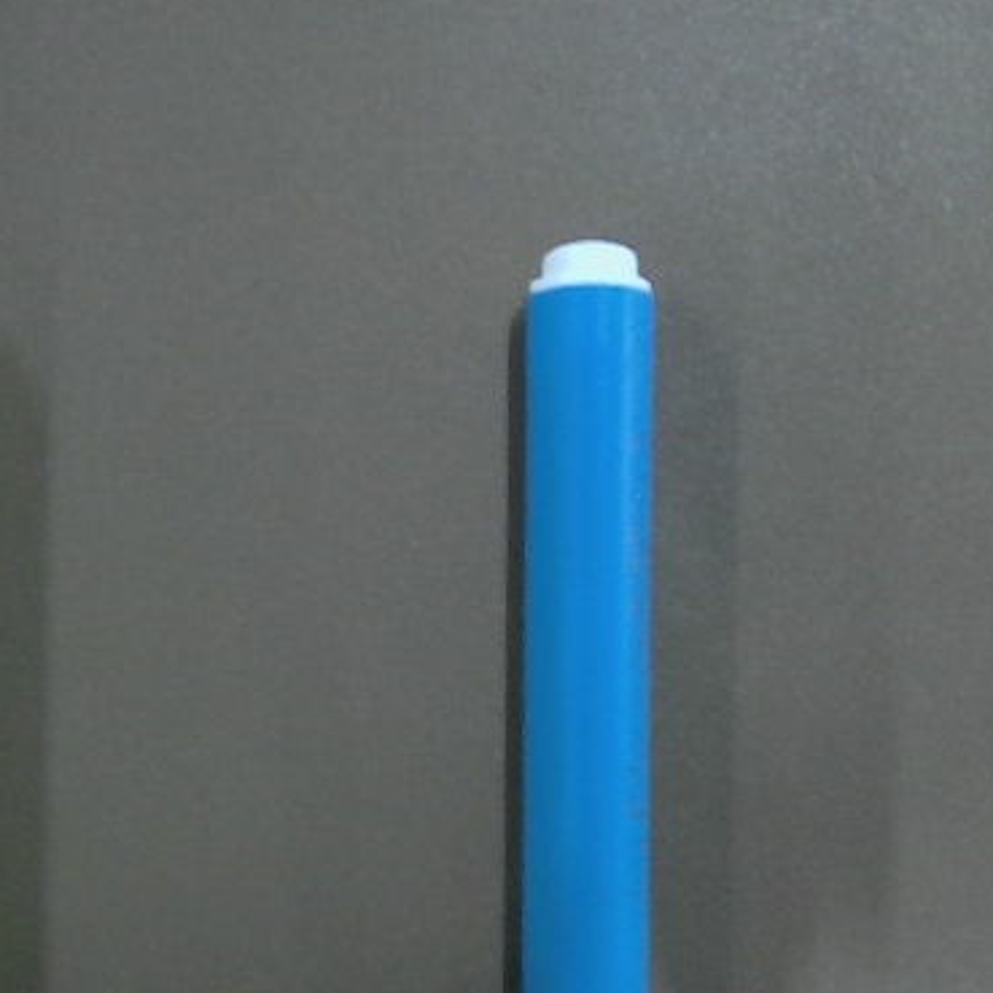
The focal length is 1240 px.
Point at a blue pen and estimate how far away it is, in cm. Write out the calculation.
Location: (590, 308)
Opposite edges: (527, 681), (648, 682)
Size in the image = √((648 - 527)² + (682 - 681)²) = 121 px
Real size ≈ 1.4 cm
Distance from the camera = focal length · real size / size in the image = 1240 · 1.4 / 121 = 14.3 cm
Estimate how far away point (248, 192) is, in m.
0.162
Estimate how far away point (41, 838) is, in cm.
15.9
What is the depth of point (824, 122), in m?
0.162
